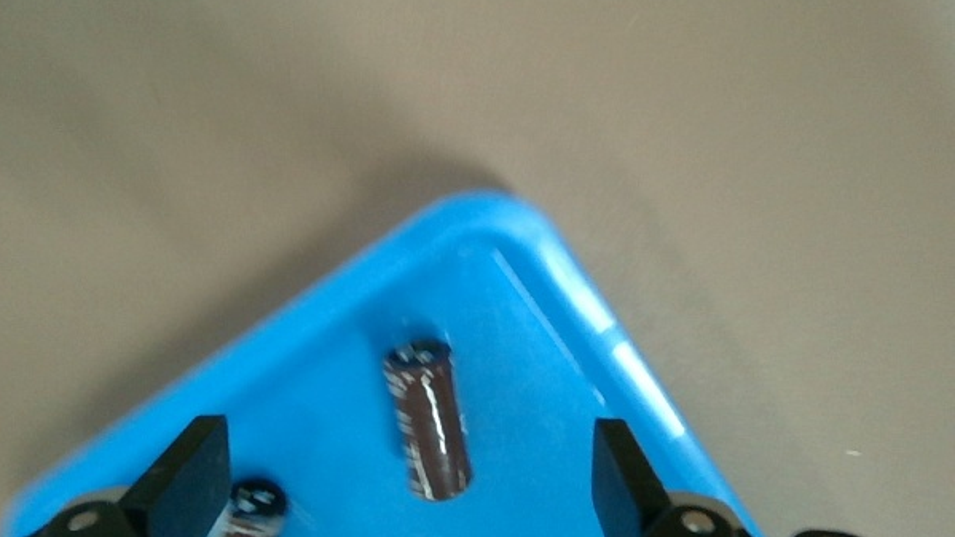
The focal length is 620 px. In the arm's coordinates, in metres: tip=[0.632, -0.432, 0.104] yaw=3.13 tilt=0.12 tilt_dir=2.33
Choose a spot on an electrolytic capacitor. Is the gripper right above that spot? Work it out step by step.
Electrolytic capacitor: at (418, 367)
Where the gripper would land: (405, 322)
Offset right in the image ≈ 0.004 m
Offset up in the image ≈ -0.010 m
Image right, in the arm's axes = (cos(yaw), sin(yaw)) = (cos(3.13), sin(3.13)) = (-1.000, 0.012)
Image up, in the arm's axes = (-sin(yaw), cos(yaw)) = (-0.012, -1.000)
Move = offset right × image right + offset up × image up = 0.004 × (-1.000, 0.012) + (-0.010) × (-0.012, -1.000) = (-0.004, 0.010) m
Goal = tip + move = (0.632, -0.432) + (-0.004, 0.010) = (0.628, -0.422) m
Length of the move = √((-0.004)² + 0.010²) = 0.011 m
Lined up (within 0.02 m)? 0.011 < 0.02, so yes
